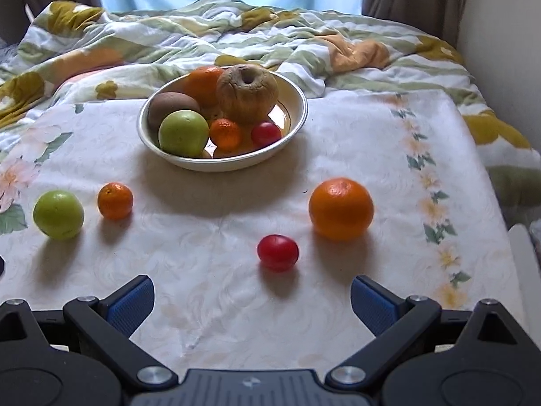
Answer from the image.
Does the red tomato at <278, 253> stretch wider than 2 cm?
yes

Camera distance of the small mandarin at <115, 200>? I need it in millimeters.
295

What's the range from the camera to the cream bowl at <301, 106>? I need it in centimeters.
36.1

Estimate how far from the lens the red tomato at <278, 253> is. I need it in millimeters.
256

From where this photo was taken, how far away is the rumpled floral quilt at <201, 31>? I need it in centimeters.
100.6

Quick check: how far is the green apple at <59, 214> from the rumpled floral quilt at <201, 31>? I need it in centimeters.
94.1

